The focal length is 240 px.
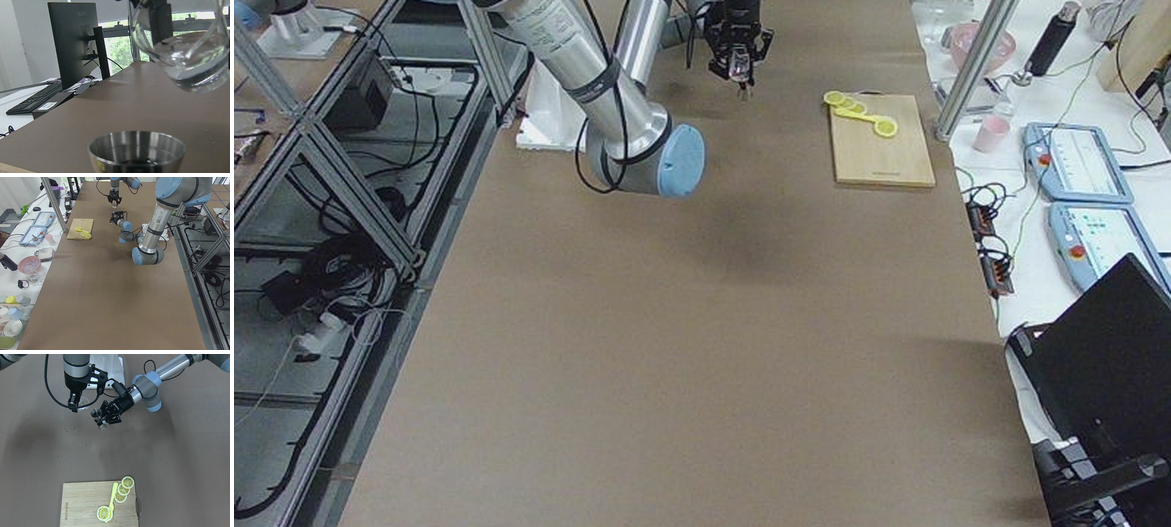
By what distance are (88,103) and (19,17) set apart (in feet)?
5.709

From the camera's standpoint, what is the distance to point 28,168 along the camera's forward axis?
0.505 metres

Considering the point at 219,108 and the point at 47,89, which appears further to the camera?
the point at 47,89

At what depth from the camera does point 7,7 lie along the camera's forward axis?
220.4 cm

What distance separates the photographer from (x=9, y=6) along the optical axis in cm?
219.4

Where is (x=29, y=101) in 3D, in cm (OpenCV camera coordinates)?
(-42.7, 7.5, 121.9)

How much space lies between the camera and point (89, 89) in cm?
101.1

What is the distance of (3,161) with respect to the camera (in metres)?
0.547

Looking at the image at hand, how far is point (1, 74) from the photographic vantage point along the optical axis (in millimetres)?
2504

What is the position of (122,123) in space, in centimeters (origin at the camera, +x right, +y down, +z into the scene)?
(2.0, 9.9, 65.6)

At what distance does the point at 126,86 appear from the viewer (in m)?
0.972

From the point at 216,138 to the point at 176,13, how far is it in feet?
1.483

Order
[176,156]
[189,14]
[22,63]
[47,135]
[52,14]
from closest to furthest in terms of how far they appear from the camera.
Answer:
[176,156] < [189,14] < [47,135] < [52,14] < [22,63]

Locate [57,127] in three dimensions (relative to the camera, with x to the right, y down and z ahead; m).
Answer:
(-0.162, 0.115, 0.687)

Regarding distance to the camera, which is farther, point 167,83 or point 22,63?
point 22,63

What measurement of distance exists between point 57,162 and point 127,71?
0.765 meters

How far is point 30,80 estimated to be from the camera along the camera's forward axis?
2.375 m

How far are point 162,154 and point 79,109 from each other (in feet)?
2.274

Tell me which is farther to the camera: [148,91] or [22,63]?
[22,63]

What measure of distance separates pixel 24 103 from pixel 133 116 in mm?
725

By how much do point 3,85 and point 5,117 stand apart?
1598mm

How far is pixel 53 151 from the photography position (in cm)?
55.6

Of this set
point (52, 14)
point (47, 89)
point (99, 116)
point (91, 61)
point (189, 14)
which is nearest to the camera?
point (189, 14)
